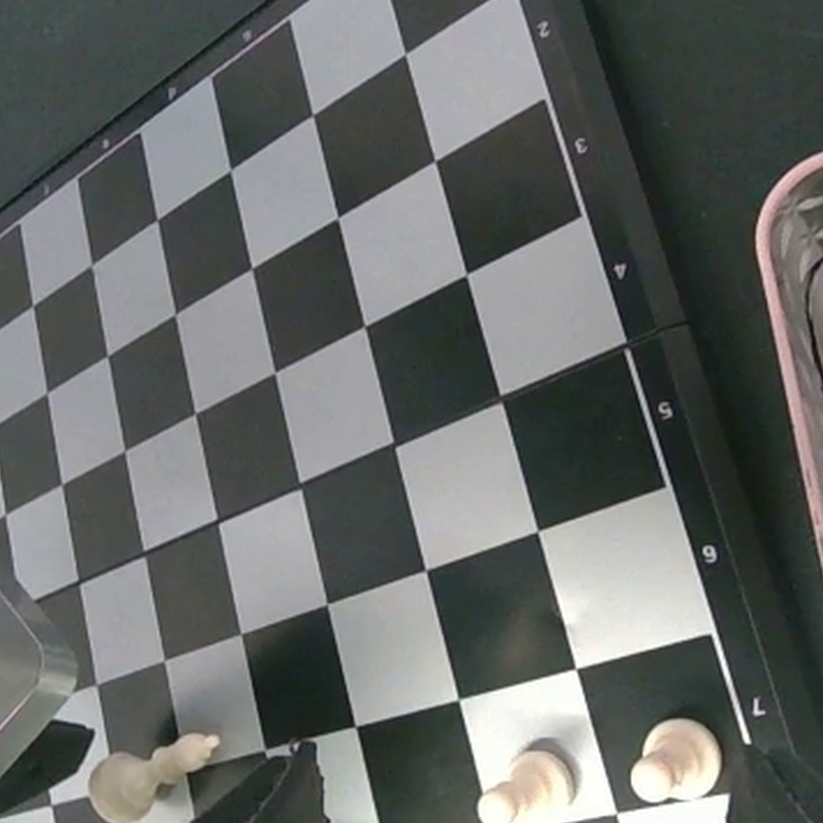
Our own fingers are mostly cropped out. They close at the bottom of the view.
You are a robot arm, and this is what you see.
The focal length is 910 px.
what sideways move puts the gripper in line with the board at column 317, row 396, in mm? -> left by 54 mm
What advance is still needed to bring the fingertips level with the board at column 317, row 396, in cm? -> approx. 15.2 cm
